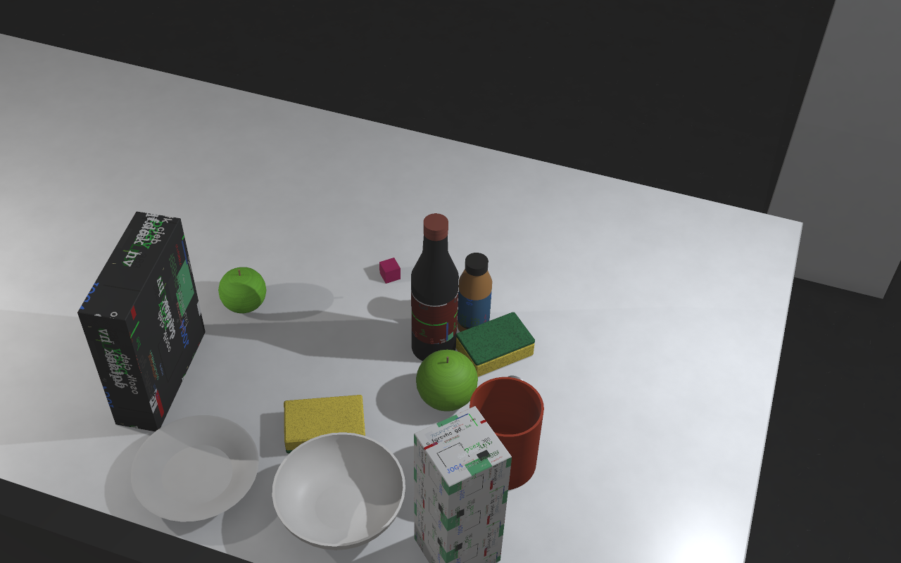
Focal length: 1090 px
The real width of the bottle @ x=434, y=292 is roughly 0.06 m.
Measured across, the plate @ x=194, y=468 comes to 0.15 m.
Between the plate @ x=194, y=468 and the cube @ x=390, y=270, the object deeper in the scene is the cube.
